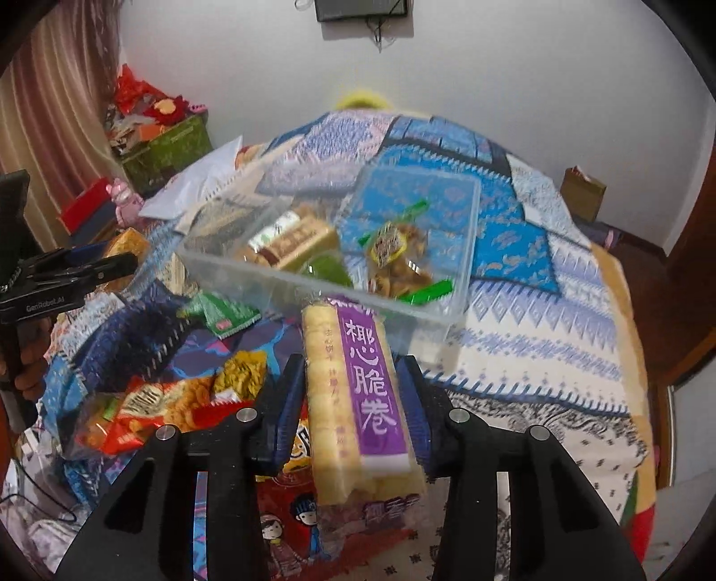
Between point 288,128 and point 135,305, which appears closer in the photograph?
point 135,305

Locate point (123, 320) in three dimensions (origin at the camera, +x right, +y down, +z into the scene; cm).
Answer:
(-29.2, 3.1, 26.8)

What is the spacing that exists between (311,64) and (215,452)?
4.849 ft

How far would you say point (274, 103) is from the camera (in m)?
1.17

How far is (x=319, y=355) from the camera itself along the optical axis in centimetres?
10.8

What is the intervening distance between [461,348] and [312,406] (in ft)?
0.49

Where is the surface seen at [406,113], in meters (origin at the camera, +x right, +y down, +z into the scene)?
(0.129, -0.417, 0.520)

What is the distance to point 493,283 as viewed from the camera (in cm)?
23.5

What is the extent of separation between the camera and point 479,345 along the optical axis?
20.2cm

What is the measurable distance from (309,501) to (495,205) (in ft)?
1.15

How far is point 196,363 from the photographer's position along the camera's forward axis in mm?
216

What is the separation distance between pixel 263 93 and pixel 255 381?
154.7cm

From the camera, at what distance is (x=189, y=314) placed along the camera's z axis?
0.742 feet

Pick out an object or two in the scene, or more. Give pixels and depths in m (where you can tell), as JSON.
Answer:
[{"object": "clear plastic bin", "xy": [461, 250]}, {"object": "long wafer roll pack", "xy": [358, 402], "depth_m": 0.095}, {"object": "green sachet", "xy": [223, 313], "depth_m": 0.228}, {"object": "orange-red bag", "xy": [148, 415], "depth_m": 0.138}]

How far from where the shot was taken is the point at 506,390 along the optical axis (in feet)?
0.56

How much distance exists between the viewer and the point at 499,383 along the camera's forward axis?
17.8 centimetres

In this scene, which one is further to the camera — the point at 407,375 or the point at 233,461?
the point at 407,375

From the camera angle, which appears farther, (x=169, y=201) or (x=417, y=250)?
(x=169, y=201)
